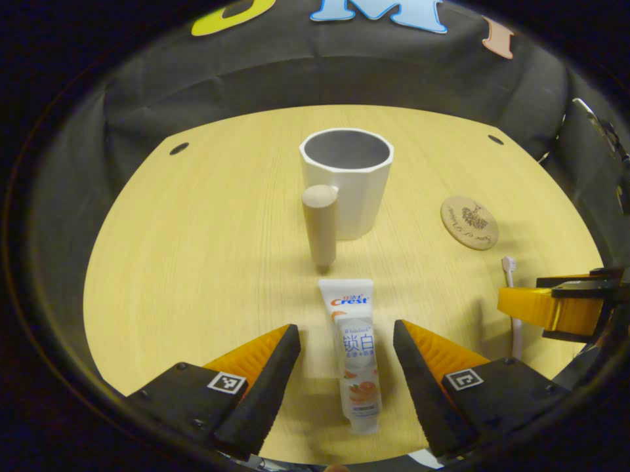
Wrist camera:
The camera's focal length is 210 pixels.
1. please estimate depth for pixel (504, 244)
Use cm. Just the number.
19.8
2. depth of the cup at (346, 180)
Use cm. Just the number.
15.1
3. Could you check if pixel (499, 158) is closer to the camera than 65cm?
yes
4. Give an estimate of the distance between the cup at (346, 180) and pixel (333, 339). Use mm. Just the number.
153
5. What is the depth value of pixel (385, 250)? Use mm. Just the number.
216
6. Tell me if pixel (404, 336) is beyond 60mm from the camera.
yes
